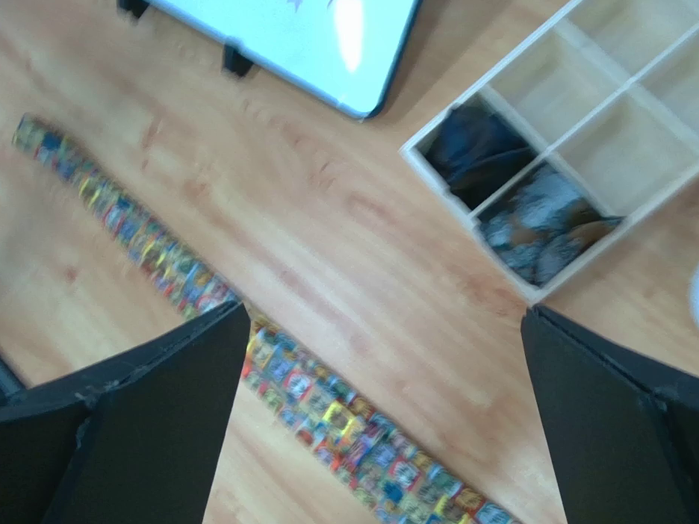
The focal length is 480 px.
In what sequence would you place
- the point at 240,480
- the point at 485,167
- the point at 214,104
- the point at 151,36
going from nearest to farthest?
the point at 485,167 < the point at 240,480 < the point at 214,104 < the point at 151,36

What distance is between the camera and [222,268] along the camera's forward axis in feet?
1.556

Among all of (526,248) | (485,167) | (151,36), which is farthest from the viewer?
(151,36)

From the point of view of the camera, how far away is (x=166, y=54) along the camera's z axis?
1.747ft

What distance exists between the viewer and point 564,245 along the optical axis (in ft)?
1.071

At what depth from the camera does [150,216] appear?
1.667 ft

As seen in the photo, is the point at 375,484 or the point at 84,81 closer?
the point at 375,484

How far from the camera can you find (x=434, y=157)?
14.98 inches

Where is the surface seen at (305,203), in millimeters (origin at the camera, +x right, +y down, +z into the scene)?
(-41, -55, 457)

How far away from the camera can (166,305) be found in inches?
19.18

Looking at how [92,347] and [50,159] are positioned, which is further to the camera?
[50,159]

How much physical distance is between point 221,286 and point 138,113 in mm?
219

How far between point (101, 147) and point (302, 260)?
27.3 centimetres

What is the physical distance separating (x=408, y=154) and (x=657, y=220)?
204 millimetres

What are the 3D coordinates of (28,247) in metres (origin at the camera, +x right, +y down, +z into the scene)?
(-0.351, -0.016, 0.551)

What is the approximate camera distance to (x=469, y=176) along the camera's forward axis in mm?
357

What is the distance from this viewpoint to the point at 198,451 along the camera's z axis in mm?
117

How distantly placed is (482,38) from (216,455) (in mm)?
420

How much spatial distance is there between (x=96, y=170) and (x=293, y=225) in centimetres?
24.4

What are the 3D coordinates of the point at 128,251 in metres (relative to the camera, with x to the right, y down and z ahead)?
(-0.227, -0.011, 0.510)

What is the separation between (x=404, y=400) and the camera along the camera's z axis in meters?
0.404

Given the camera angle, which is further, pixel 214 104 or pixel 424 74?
pixel 214 104

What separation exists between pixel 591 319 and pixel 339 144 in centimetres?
26.9
